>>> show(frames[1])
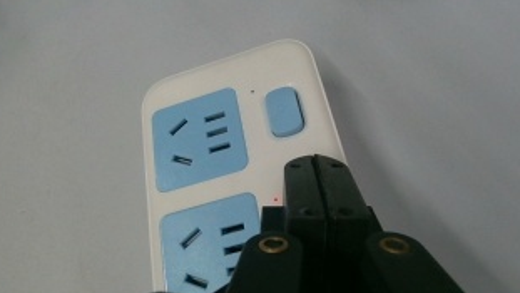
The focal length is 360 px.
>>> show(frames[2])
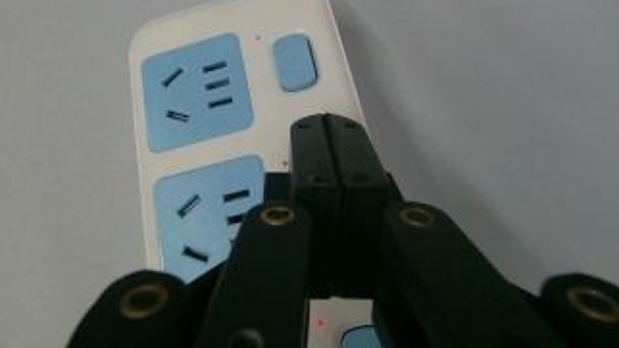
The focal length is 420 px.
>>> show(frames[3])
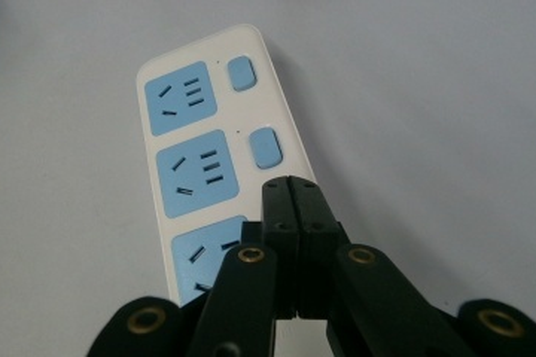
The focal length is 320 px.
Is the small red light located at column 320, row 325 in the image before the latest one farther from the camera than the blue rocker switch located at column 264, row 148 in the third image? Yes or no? no
